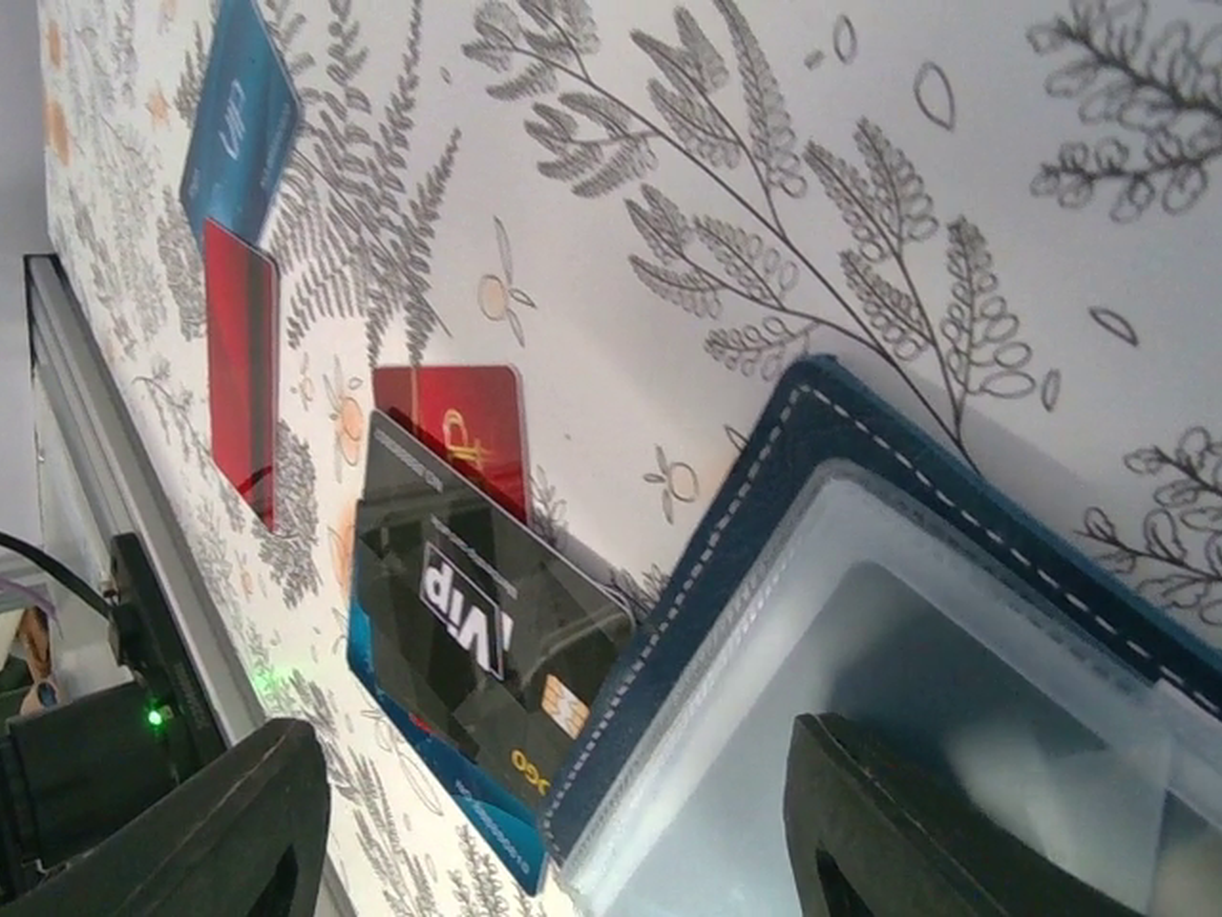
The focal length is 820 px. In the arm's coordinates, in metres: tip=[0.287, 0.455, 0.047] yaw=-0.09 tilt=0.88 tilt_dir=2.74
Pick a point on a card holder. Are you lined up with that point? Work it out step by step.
Card holder: at (875, 600)
Spot straight below the gripper: (740, 675)
Gap right in the image ≈ 0.020 m
Gap up in the image ≈ 0.016 m
Image right, in the arm's axes = (cos(yaw), sin(yaw)) = (cos(-0.09), sin(-0.09)) = (0.996, -0.090)
Image up, in the arm's axes = (-sin(yaw), cos(yaw)) = (0.090, 0.996)
Move = gap right × image right + gap up × image up = 0.020 × (0.996, -0.090) + 0.016 × (0.090, 0.996) = (0.021, 0.014) m
New position = tip + move = (0.287, 0.455) + (0.021, 0.014) = (0.308, 0.469) m
Distance to move = √(0.021² + 0.014²) = 0.025 m
Lined up (within 0.02 m)? 0.025 ≥ 0.02, so no
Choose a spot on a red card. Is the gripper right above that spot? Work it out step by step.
Red card: at (239, 272)
Spot straight below the gripper: (740, 675)
Gap right in the image ≈ -0.177 m
Gap up in the image ≈ 0.060 m
Image right, in the arm's axes = (cos(yaw), sin(yaw)) = (cos(-0.09), sin(-0.09)) = (0.996, -0.090)
Image up, in the arm's axes = (-sin(yaw), cos(yaw)) = (0.090, 0.996)
Move = gap right × image right + gap up × image up = -0.177 × (0.996, -0.090) + 0.060 × (0.090, 0.996) = (-0.171, 0.076) m
New position = tip + move = (0.287, 0.455) + (-0.171, 0.076) = (0.116, 0.531) m
Distance to move = √((-0.171)² + 0.076²) = 0.187 m
Lined up (within 0.02 m)? 0.187 ≥ 0.02, so no
